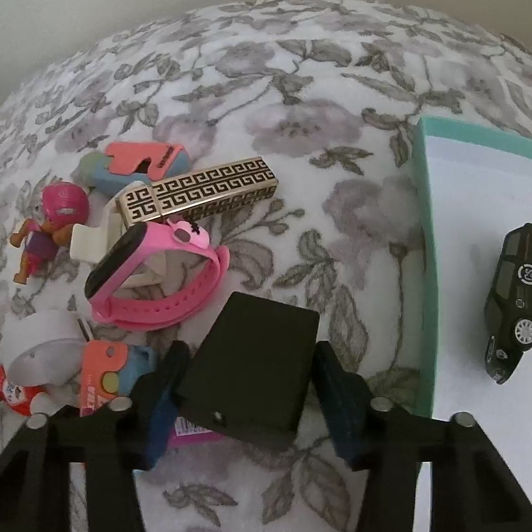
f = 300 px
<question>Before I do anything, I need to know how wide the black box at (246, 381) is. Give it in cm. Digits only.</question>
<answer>4.0</answer>
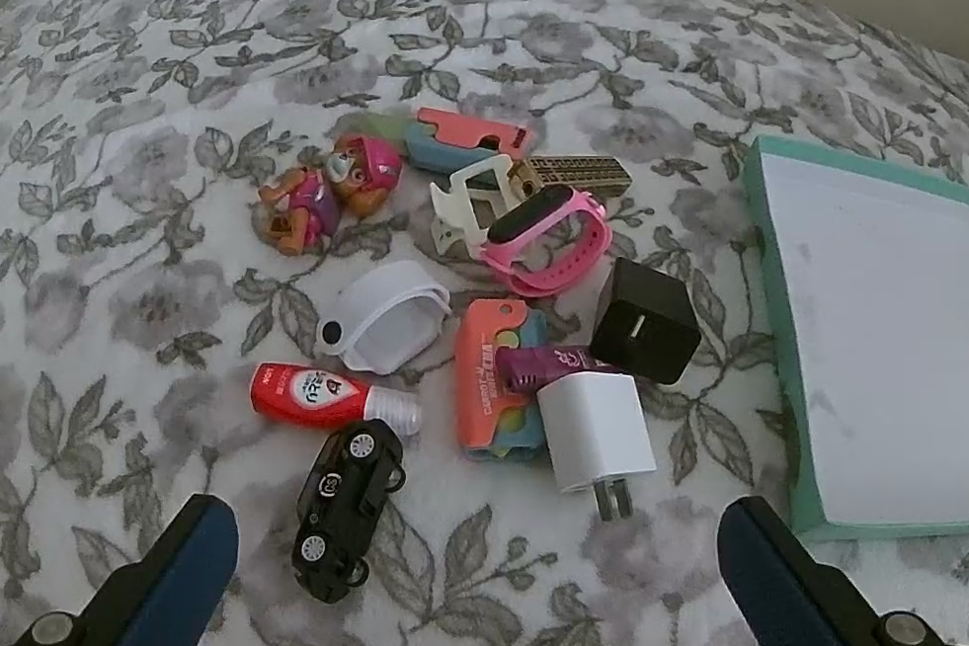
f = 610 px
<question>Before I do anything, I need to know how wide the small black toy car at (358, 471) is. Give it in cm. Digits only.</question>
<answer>3.2</answer>
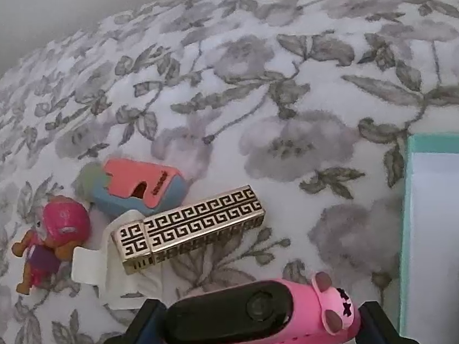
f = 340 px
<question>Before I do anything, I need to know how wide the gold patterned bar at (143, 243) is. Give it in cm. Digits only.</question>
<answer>2.3</answer>
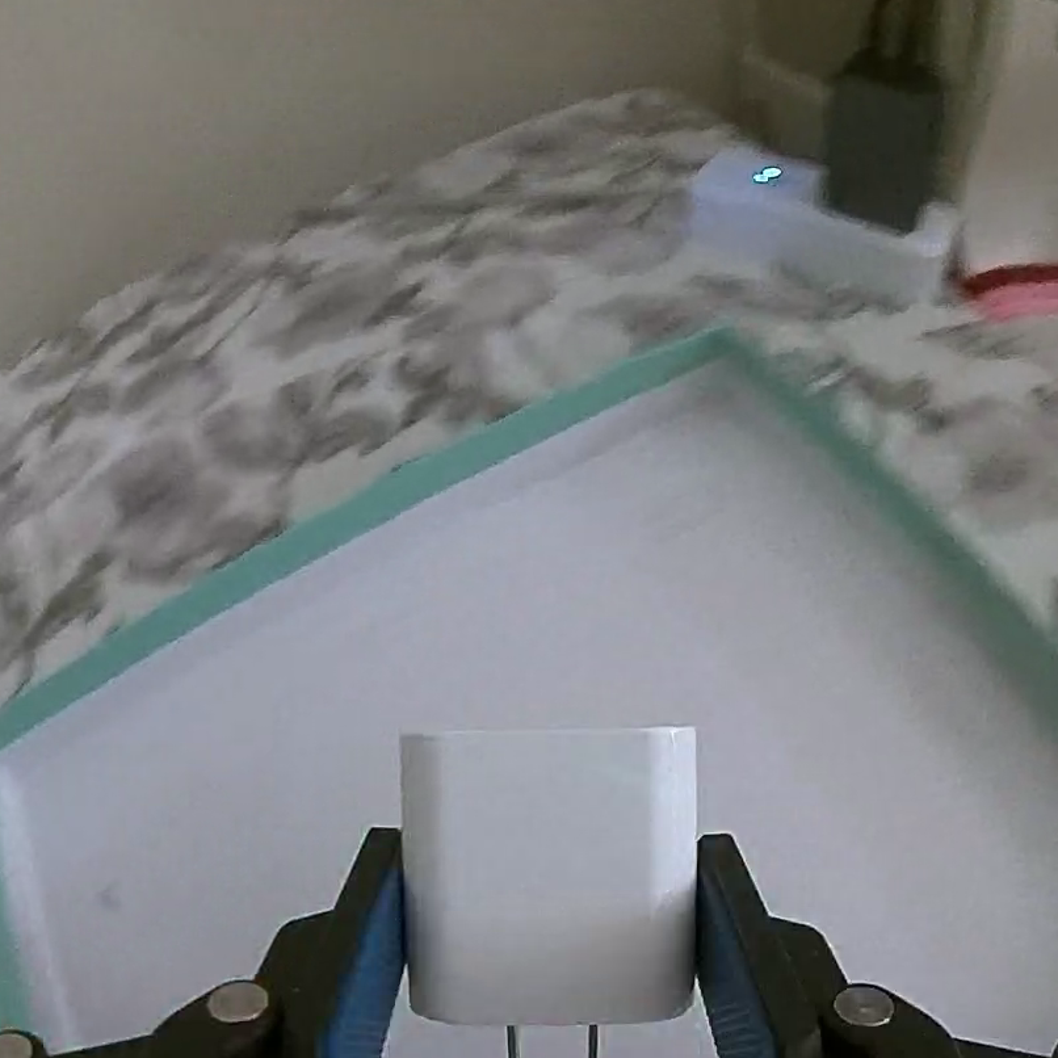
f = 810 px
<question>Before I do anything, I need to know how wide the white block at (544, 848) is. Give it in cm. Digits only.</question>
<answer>3.8</answer>
